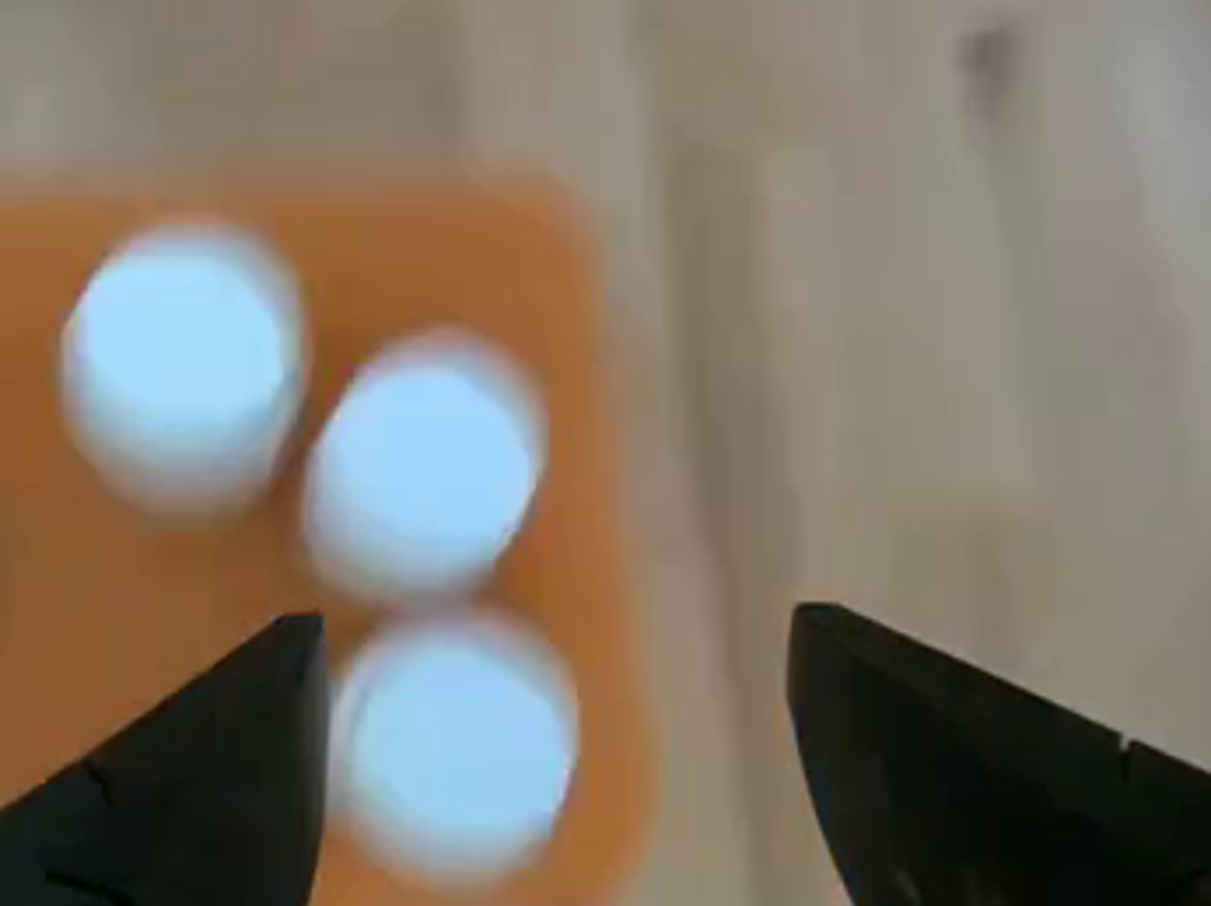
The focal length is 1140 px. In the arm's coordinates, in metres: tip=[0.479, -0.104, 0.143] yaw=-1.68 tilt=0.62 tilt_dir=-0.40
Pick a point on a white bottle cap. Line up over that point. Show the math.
White bottle cap: at (183, 330)
Going straight down, the gripper lands at: (430, 676)
Gap right in the image ~ -0.039 m
Gap up in the image ~ 0.052 m
Image right, in the arm's axes = (cos(yaw), sin(yaw)) = (cos(-1.68), sin(-1.68)) = (-0.109, -0.994)
Image up, in the arm's axes = (-sin(yaw), cos(yaw)) = (0.994, -0.109)
Move = gap right * image right + gap up * image up = -0.039 * (-0.109, -0.994) + 0.052 * (0.994, -0.109) = (0.056, 0.033) m
Target = tip + move = (0.479, -0.104) + (0.056, 0.033) = (0.535, -0.071) m
Distance to move = sqrt(0.056**2 + 0.033**2) = 0.065 m
Lined up before moving (within 0.02 m)? 0.065 >= 0.02, so no
